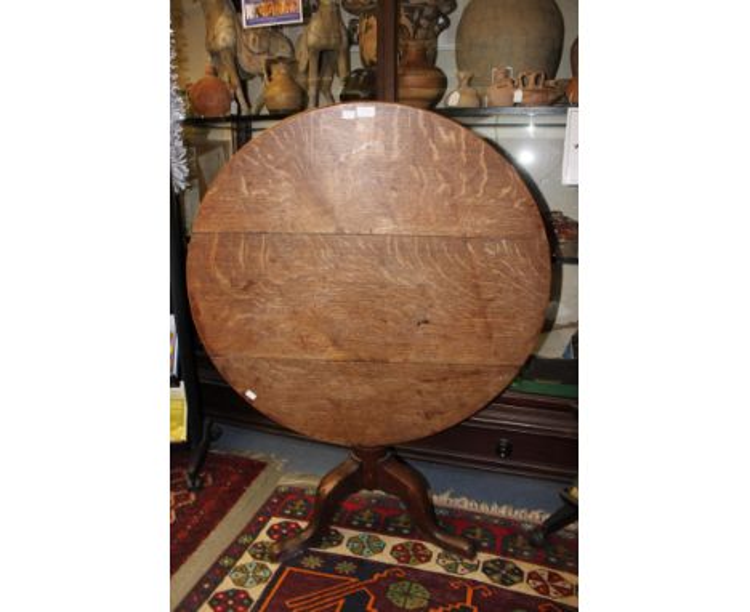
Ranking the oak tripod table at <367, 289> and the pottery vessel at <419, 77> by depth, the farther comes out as the pottery vessel.
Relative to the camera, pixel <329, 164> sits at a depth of 1.95 m.
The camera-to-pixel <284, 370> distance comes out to 2.06 m.
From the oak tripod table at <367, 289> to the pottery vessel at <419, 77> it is 0.78 m.
